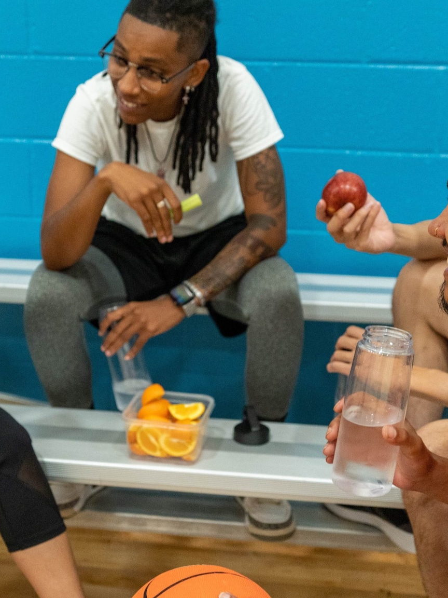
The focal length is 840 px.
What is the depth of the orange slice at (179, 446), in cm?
172.0
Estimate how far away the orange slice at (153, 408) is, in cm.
175.9
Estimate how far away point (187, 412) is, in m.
1.75
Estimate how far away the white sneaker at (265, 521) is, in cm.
199.7
